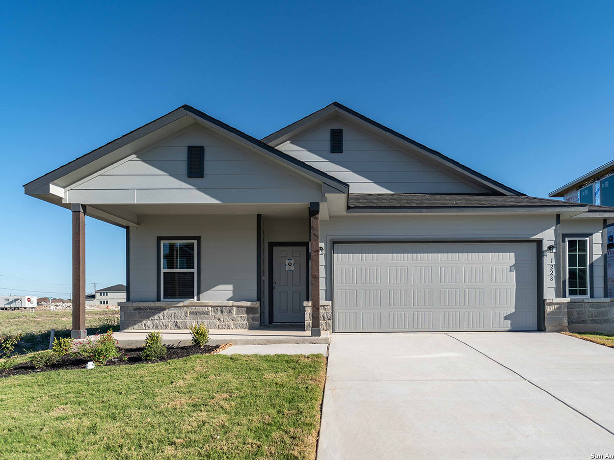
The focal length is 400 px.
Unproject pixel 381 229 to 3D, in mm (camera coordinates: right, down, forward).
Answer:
(1767, -21, 9361)

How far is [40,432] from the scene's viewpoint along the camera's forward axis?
3913 mm

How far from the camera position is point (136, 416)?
13.8ft

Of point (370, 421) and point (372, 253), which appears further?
point (372, 253)

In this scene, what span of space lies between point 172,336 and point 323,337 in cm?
329

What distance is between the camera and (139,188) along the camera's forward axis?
26.7 ft

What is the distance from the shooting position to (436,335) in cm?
878

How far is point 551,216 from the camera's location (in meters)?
9.17

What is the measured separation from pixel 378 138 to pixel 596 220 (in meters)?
5.82

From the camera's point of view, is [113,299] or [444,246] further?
[113,299]

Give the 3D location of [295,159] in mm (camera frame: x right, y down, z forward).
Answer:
(-218, -1361, 7696)

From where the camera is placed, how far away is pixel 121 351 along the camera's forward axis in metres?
7.92

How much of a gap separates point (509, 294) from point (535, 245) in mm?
1348

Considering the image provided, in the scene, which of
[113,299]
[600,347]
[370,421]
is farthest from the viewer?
[113,299]

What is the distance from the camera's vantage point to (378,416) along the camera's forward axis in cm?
404

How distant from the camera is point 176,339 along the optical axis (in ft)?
27.4

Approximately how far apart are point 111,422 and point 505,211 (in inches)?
335

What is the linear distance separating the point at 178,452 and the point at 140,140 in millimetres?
6177

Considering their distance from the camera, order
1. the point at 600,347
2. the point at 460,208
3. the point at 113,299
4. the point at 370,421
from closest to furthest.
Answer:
1. the point at 370,421
2. the point at 600,347
3. the point at 460,208
4. the point at 113,299

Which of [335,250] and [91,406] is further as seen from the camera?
[335,250]

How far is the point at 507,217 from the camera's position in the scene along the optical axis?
9.24 metres

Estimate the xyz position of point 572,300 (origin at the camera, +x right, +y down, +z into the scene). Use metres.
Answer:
(6.36, 1.70, 9.21)

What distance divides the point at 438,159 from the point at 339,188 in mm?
4082
